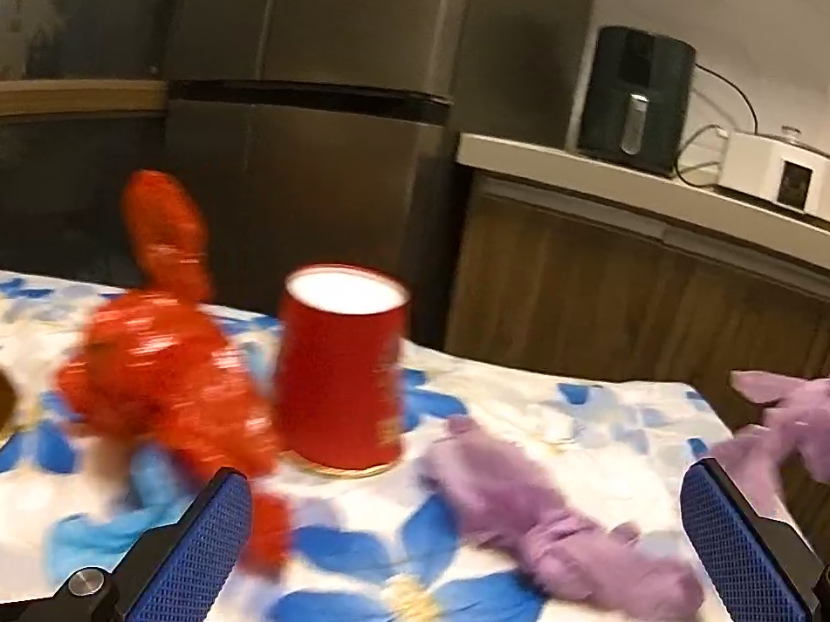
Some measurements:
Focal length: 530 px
Which way should the glove be pushed to move it toward the nearest side edge of the photo, right or left?
=> right
If the upright cup slid steadily leftward across the picture while the glove stayed put, would their side-to-side gap shrink at first?
=> no
In OpenGL-style texture coordinates with v = 0 at the bottom of the image, which has the smaller v, the glove or the upright cup?
=> the glove
Is the crumpled bag at pixel column 158, row 372 less or more of a hazard to an arm working on the right side of the view than to one on the left?
=> less
